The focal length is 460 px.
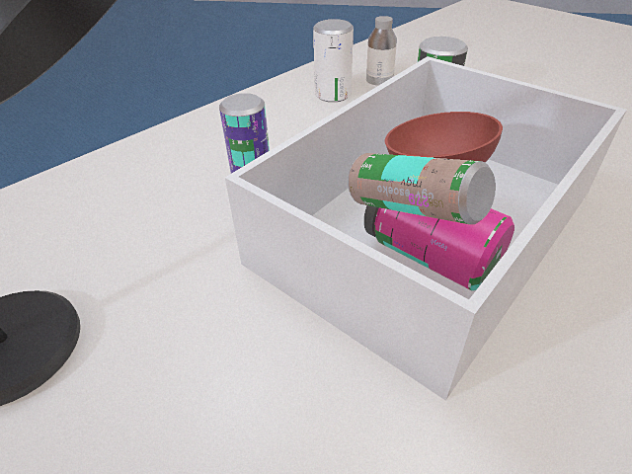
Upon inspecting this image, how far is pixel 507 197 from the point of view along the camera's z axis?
0.600m

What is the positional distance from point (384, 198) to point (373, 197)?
1.4 centimetres

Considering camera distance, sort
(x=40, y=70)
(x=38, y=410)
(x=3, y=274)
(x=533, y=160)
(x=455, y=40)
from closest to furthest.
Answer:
(x=40, y=70) → (x=38, y=410) → (x=3, y=274) → (x=533, y=160) → (x=455, y=40)

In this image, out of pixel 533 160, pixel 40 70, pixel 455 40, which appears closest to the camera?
pixel 40 70

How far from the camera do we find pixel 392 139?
52.6 cm

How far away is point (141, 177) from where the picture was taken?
659 mm

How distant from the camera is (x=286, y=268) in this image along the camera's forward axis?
46.0cm

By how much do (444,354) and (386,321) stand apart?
0.055m

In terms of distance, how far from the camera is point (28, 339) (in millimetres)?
434

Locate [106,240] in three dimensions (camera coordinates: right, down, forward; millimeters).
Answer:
(-256, 4, 561)

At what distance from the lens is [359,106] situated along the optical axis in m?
0.558

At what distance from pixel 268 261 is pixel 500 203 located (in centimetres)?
31.5

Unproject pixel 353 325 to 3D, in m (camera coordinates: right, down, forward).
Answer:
(0.035, 0.083, 0.434)

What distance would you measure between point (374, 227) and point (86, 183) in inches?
16.58

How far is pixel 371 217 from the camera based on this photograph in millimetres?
498

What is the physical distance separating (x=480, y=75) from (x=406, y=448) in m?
0.475

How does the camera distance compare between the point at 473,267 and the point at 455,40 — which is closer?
the point at 473,267

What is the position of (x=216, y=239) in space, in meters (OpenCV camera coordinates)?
(-0.120, 0.003, 0.558)

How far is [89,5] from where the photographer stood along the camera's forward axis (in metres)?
0.252

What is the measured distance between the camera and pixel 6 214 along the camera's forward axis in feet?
1.976

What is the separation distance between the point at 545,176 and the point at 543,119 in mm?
80

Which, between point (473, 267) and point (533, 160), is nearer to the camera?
point (473, 267)
